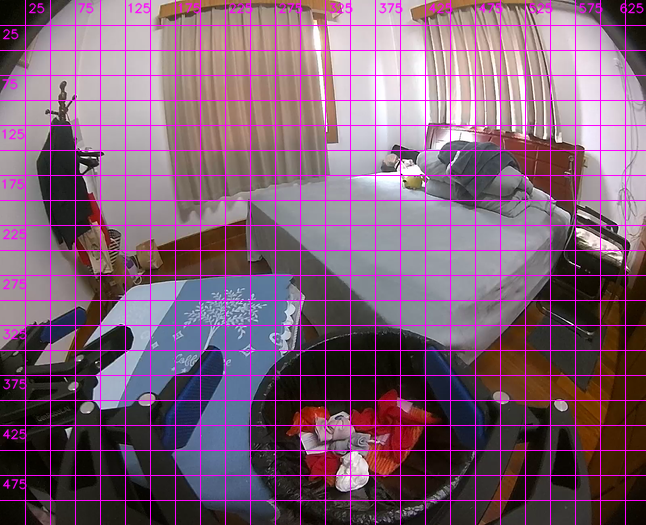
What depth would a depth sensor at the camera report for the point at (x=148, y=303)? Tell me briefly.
About 0.595 m.

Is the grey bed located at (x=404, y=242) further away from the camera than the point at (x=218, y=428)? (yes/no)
Yes

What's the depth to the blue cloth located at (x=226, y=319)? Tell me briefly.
Maybe 0.523 m.

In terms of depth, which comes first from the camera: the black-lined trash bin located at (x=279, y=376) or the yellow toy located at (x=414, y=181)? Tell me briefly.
I'd say the black-lined trash bin.

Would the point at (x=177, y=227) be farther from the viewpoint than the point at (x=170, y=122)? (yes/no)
Yes

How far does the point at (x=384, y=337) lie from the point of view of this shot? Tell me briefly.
Depth: 0.426 m.

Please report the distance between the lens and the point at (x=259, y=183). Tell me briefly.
Somewhere near 2.220 m.

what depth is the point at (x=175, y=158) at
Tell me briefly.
I'd estimate 1.728 m.

